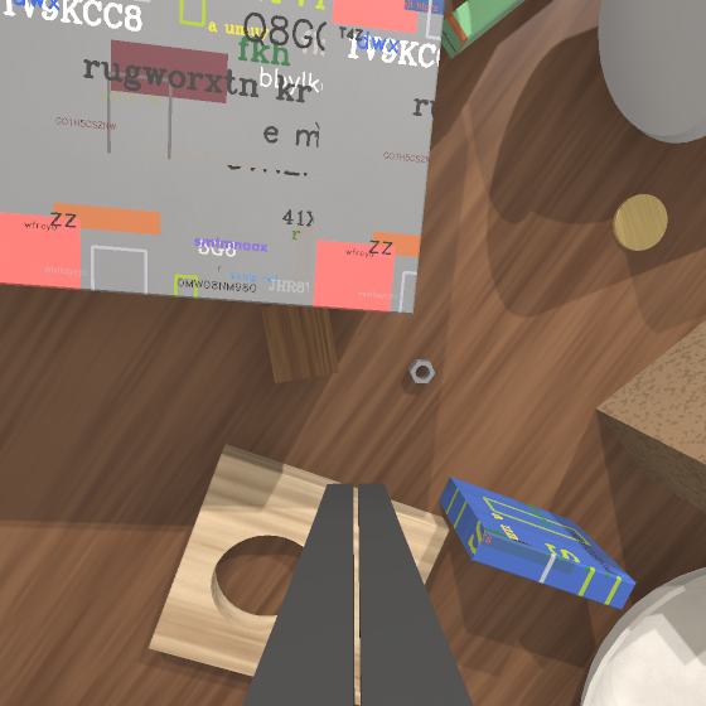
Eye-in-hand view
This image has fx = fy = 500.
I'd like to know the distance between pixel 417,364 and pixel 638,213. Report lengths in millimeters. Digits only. 116
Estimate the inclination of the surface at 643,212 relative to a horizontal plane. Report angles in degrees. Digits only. 0
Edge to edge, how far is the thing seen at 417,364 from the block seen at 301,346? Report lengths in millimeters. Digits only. 32
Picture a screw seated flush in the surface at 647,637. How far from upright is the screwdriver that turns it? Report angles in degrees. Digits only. 0
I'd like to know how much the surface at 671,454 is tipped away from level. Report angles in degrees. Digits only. 90
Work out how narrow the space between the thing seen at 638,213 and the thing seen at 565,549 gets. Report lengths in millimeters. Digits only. 125
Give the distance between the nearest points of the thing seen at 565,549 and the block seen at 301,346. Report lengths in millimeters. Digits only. 75
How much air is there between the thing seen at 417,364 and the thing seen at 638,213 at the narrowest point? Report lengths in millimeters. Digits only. 98
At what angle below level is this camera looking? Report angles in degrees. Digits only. 79
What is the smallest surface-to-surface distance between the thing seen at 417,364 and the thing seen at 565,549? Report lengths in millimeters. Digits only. 48
